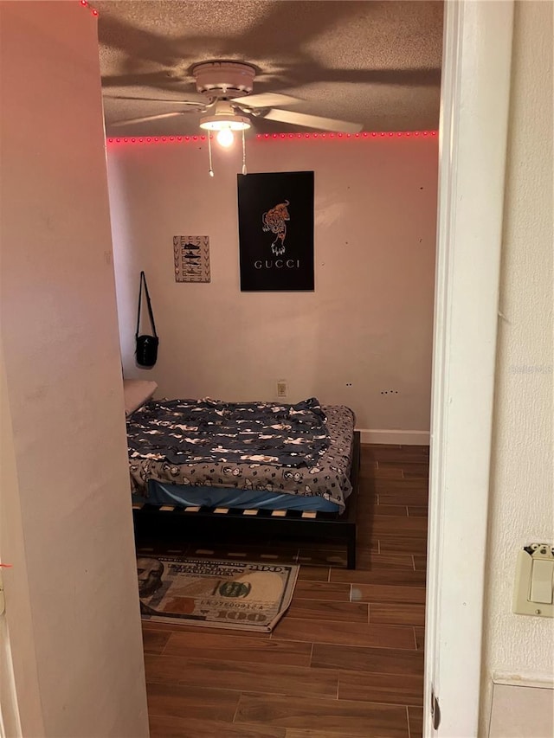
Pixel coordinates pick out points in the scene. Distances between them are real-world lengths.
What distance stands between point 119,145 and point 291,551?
3.54 meters

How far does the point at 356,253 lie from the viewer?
4844 mm

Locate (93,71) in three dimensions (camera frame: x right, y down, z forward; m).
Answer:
(-0.48, -0.79, 1.58)

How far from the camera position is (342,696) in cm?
233

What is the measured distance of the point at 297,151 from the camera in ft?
15.6

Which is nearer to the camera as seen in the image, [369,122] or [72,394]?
[72,394]

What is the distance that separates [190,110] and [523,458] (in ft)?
10.3

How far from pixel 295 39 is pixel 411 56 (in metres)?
0.56

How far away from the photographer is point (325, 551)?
3418 millimetres

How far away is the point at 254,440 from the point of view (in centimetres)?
382

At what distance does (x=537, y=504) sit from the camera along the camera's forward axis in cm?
93

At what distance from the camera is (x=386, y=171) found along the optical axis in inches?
185

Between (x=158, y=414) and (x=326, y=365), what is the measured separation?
4.85 feet

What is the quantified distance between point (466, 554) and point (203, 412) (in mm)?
3614

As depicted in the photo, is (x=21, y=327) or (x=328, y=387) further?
(x=328, y=387)

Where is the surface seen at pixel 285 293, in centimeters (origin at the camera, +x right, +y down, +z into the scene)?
(7, -63, 496)

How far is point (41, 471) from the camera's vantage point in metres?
1.35

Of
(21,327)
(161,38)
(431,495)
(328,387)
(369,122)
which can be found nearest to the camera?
(431,495)

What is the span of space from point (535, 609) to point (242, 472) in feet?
7.99

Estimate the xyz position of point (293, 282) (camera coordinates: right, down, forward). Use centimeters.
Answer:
(14, -71, 493)

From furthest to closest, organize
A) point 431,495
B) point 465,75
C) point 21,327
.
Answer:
point 21,327 → point 431,495 → point 465,75

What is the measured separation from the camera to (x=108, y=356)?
5.51 ft

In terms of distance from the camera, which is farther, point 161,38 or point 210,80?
point 210,80
